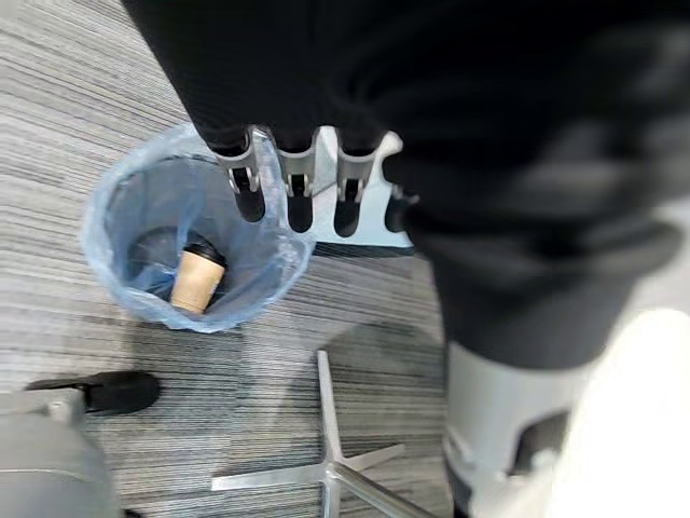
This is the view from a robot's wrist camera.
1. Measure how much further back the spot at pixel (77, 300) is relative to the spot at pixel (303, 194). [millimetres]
334mm
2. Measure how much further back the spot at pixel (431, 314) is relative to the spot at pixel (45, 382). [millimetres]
421mm
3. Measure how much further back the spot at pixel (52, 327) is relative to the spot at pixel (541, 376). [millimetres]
426mm
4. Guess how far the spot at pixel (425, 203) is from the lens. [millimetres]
65mm
